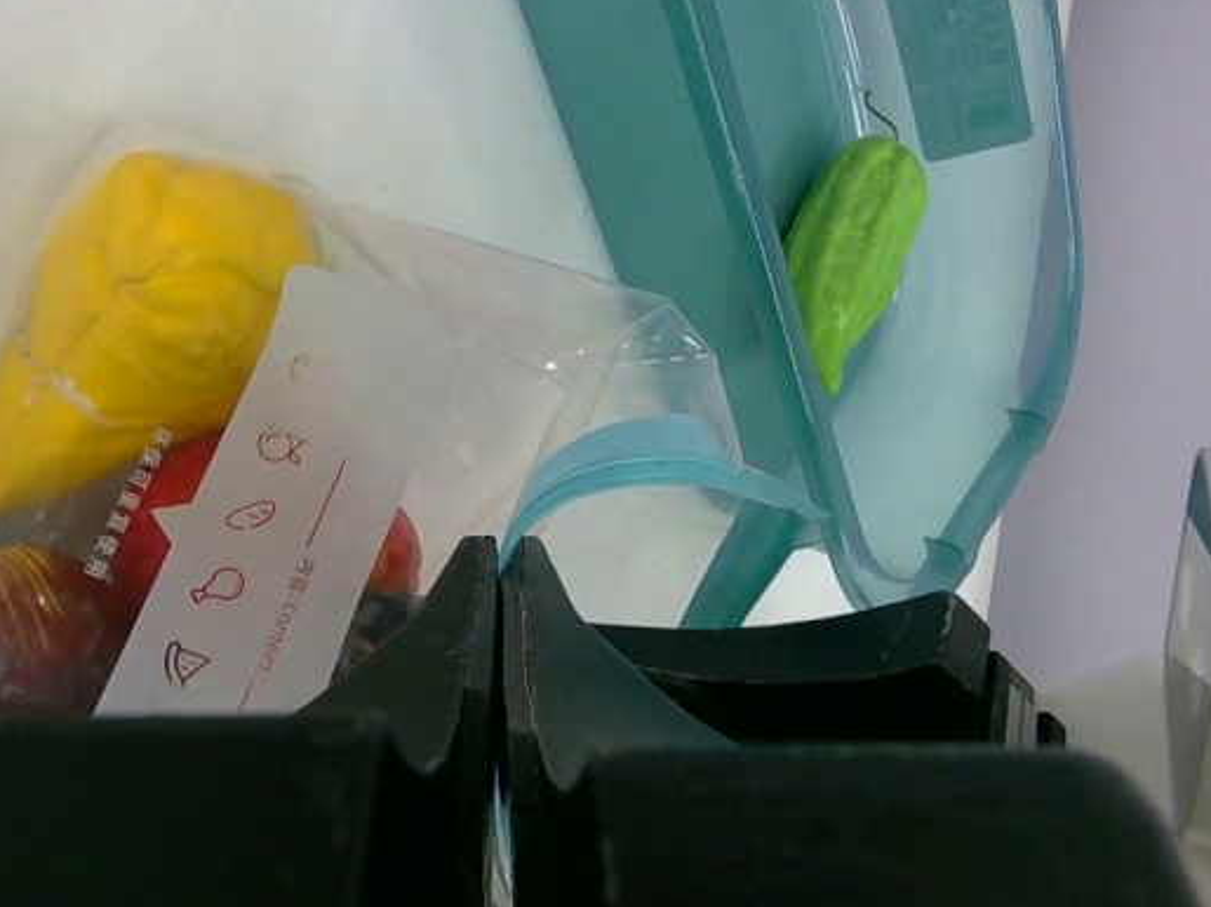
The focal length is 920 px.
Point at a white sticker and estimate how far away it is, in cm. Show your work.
Location: (255, 595)
Opposite edges: (203, 484), (374, 555)
Size in pixels = √((374 − 203)² + (555 − 484)²) = 185 px
Actual size ≈ 3.4 cm
Distance from the camera = focal length × actual size / size in pixels = 920 × 3.4 / 185 = 16.9 cm
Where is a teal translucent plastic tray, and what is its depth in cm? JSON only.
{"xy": [652, 36], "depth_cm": 24.6}
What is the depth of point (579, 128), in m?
0.303
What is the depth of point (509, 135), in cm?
30.2
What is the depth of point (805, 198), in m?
0.419
